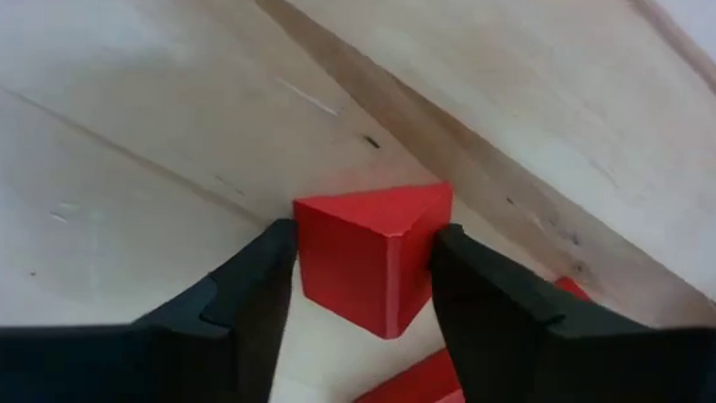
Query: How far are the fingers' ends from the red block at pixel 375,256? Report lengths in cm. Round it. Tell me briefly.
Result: Something like 2 cm.
